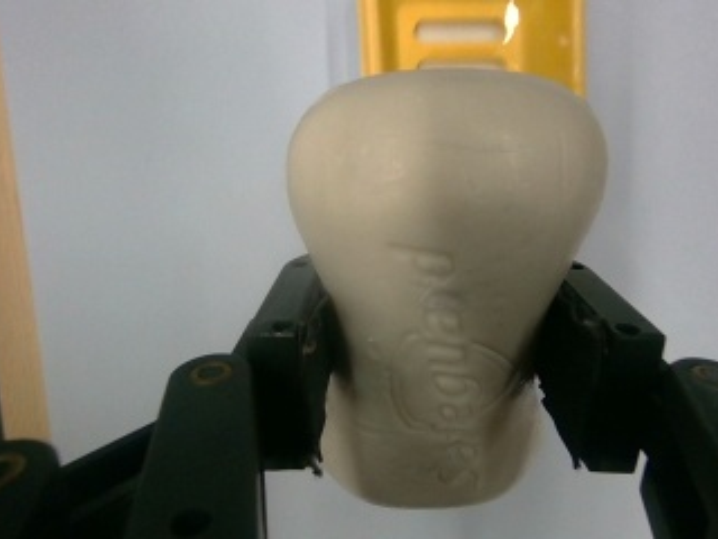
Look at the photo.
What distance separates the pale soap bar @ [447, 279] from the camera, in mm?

66 millimeters

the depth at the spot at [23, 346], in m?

0.253 meters

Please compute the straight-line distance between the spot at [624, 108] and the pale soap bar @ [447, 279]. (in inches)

8.8 inches

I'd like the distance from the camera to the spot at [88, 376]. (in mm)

238 millimeters

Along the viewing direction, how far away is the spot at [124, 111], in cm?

22.5 centimeters

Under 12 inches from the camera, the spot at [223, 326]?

yes

